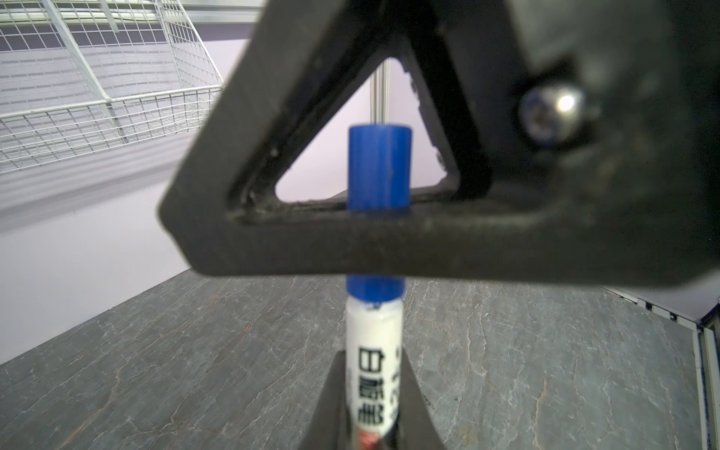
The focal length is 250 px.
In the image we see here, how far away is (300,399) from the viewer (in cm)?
31.4

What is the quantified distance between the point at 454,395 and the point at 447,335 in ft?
0.25

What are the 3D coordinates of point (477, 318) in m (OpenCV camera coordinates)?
(0.177, 0.143, 0.400)

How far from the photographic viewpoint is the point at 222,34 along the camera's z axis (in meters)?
0.41

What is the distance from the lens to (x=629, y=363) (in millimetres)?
339

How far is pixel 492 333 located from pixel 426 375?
12.2 centimetres

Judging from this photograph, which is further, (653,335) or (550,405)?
(653,335)

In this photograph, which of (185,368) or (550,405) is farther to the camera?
(185,368)

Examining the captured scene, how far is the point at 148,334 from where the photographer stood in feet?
1.27

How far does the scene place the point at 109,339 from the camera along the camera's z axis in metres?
0.38

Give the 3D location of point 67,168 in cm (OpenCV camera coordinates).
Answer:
(-40.9, -6.8, 34.8)

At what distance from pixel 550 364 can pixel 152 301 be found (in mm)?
624

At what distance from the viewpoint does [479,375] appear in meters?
0.33

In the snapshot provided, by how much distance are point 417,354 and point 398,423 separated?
327 mm

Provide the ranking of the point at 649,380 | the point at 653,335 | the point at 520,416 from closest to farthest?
1. the point at 520,416
2. the point at 649,380
3. the point at 653,335

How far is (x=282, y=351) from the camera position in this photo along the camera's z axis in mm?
362

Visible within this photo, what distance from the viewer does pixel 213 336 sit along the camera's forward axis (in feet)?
1.25
